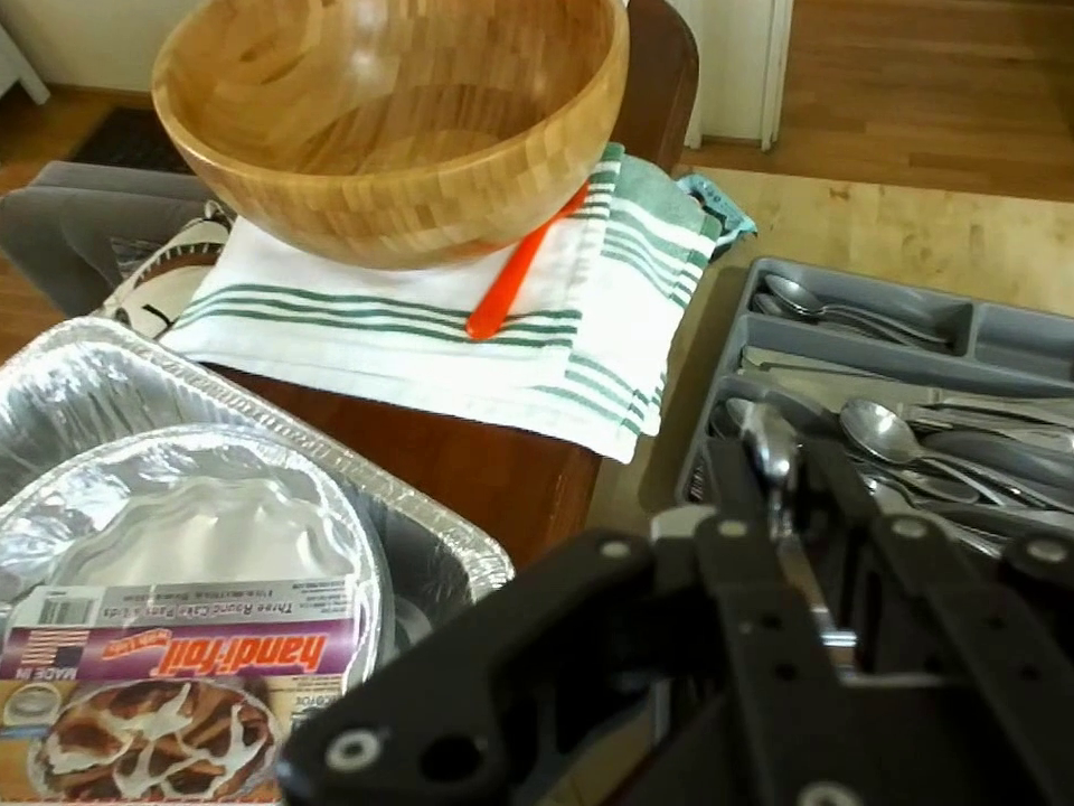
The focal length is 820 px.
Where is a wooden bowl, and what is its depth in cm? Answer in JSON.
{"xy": [392, 124], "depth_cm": 60.6}
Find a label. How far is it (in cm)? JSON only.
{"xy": [162, 678], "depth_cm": 39.0}
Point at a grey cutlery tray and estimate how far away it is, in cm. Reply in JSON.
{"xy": [1028, 354], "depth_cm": 67.8}
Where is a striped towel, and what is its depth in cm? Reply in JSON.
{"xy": [591, 406], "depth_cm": 49.4}
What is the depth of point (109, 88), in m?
2.459
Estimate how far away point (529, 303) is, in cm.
52.3
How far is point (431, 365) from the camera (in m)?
0.504
